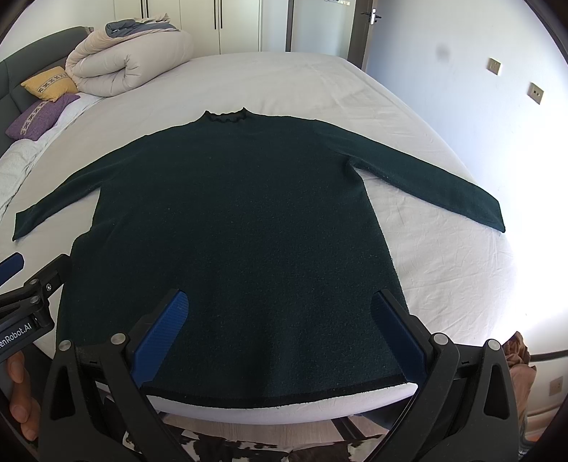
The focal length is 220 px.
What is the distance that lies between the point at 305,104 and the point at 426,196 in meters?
0.45

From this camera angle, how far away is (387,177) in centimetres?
42.0

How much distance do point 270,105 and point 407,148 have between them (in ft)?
1.37

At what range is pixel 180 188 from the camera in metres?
0.36

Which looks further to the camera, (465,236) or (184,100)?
(184,100)

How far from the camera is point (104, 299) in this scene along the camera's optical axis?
0.23 m

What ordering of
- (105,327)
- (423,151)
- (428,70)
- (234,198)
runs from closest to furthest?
(105,327) → (234,198) → (423,151) → (428,70)

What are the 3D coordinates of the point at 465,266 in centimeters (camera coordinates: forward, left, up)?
(32.2, -35.4, -6.8)

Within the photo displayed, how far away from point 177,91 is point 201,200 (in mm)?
713

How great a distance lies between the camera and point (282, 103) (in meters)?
0.60

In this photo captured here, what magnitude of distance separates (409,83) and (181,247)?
191.9cm

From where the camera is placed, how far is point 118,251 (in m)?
0.28

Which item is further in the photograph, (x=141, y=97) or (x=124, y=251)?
(x=141, y=97)

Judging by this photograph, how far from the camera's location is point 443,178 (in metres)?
0.46

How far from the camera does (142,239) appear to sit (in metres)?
0.29

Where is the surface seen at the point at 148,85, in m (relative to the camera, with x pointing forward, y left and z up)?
(0.838, 0.728, 0.788)

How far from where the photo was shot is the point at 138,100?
2.311ft

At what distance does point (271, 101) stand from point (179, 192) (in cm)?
45.2

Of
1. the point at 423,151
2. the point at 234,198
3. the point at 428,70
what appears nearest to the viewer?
the point at 234,198

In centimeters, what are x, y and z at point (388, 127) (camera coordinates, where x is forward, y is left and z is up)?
(58.0, -32.3, 31.8)

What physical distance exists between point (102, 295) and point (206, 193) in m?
0.24

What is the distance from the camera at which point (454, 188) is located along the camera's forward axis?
44.5 centimetres

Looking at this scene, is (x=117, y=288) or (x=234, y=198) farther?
(x=234, y=198)
